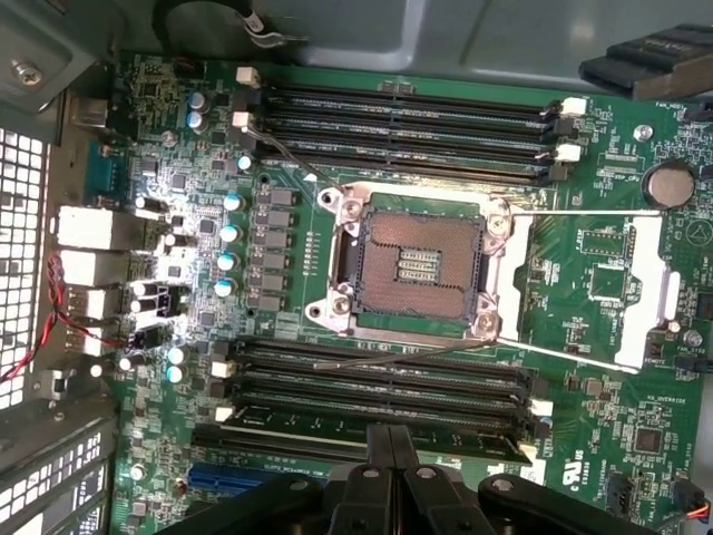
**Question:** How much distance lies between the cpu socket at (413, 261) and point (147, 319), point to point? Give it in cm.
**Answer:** approx. 13.8 centimetres

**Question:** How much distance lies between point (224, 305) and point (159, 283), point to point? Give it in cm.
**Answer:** approx. 3.5 centimetres

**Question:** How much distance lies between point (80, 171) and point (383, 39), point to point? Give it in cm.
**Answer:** approx. 15.2 centimetres

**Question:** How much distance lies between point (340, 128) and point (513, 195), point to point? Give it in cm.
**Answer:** approx. 9.0 centimetres

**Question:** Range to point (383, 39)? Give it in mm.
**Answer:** approx. 192 millimetres

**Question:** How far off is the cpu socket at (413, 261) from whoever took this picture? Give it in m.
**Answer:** approx. 0.214 metres

